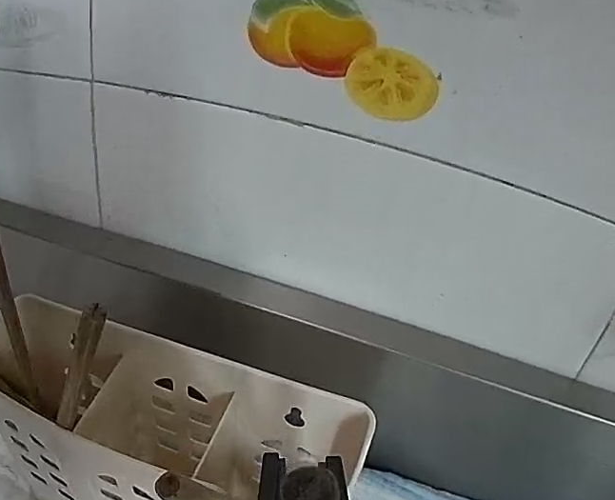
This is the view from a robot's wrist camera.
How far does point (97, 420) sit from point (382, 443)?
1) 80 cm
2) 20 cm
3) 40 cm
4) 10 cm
2
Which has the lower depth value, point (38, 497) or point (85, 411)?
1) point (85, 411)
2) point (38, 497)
1
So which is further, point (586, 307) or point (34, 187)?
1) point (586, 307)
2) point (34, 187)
2
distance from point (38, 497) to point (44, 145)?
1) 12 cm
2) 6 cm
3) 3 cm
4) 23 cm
4
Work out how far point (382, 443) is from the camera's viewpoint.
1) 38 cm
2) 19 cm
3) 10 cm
1
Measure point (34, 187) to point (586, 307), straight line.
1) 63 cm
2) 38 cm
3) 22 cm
2
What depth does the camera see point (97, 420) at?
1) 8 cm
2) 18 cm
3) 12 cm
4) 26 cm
4
